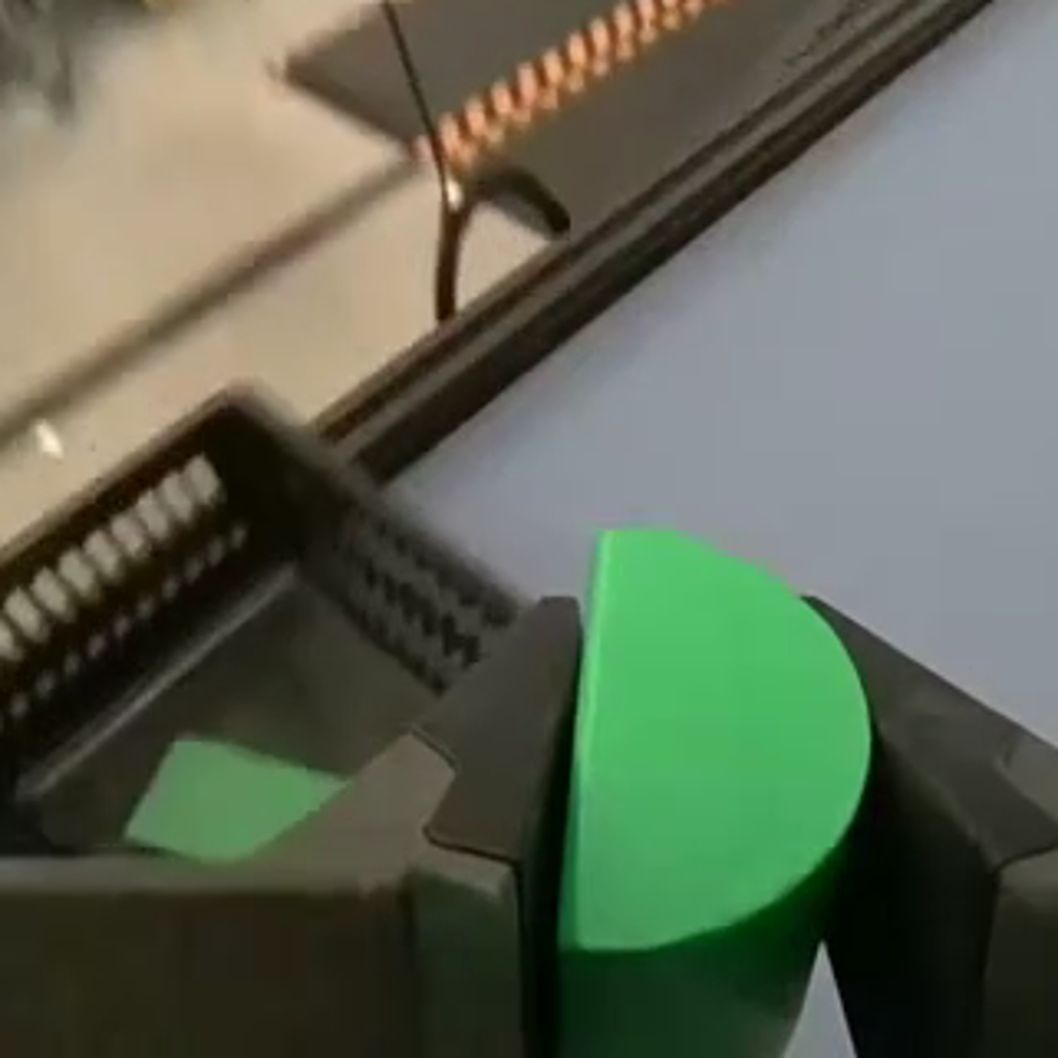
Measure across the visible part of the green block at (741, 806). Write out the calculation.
True size ≈ 2.0 cm
Endpoints: (567, 789), (859, 818)
Size in pixels = √((859 - 567)² + (818 - 789)²) = 293 px
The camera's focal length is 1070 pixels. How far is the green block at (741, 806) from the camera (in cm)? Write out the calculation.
Distance = focal length · true size / size in pixels = 1070 · 2.0 / 293 = 7.3 cm
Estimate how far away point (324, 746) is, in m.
0.249
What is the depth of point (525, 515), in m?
0.286
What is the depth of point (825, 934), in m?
0.087
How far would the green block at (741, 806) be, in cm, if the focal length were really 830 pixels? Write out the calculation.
Distance = focal length · true size / size in pixels = 830 · 2.0 / 293 = 5.7 cm
